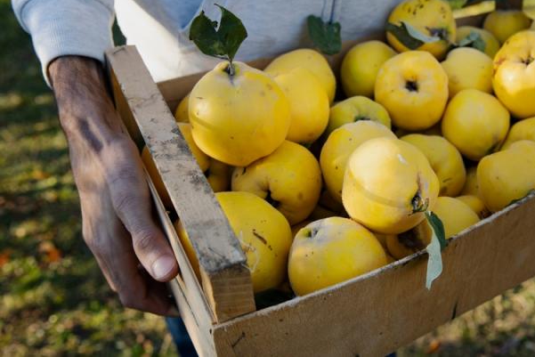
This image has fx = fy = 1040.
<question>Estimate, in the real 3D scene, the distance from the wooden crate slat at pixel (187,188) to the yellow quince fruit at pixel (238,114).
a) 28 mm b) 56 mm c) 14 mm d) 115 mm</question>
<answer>d</answer>
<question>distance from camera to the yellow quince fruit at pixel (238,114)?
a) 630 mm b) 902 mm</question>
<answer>b</answer>
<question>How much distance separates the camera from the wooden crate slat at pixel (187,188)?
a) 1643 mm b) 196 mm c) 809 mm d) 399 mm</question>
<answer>c</answer>
